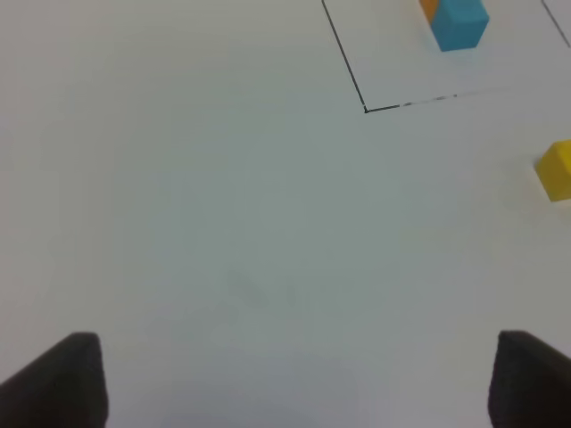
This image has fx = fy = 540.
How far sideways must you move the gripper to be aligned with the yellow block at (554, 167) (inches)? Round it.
9 in right, more or less.
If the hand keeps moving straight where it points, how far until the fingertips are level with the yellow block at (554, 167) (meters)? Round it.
About 0.34 m along the axis.
